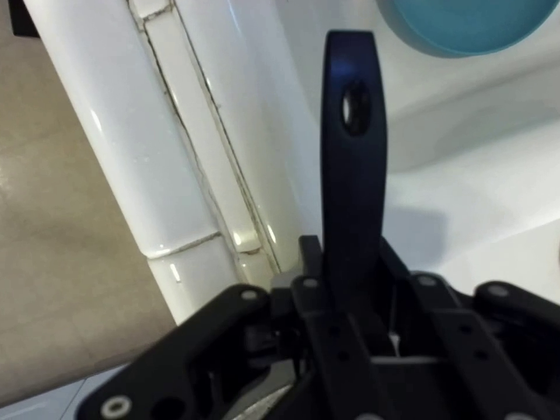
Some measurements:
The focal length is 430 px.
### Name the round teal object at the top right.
A bowl or similar round dish.

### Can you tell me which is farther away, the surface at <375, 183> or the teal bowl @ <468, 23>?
the teal bowl @ <468, 23>

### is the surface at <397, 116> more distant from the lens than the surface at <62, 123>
no

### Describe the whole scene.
A black robotic gripper holds a long, dark handle with a hole near its end, above what looks like a white sink. A round teal dish sits in the basin at the top right. White tiled edging with dirty grout lines runs along the left, with a beige-brown floor below.

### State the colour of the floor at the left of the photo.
The floor is beige-brown.

